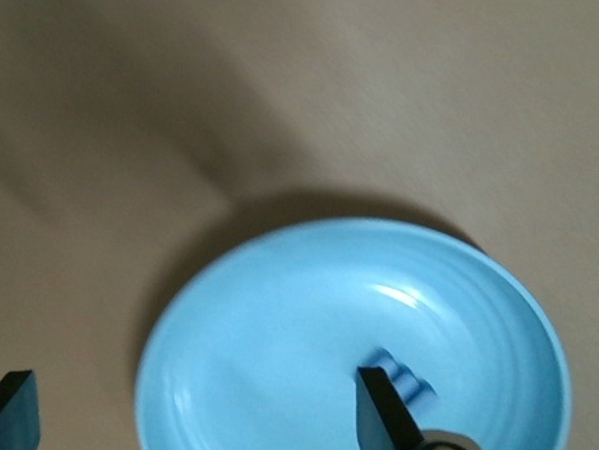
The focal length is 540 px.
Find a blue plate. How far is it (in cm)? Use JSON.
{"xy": [271, 371], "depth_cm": 26.2}
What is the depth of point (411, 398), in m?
0.258
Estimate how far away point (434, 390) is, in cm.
26.2
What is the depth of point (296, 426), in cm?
27.0
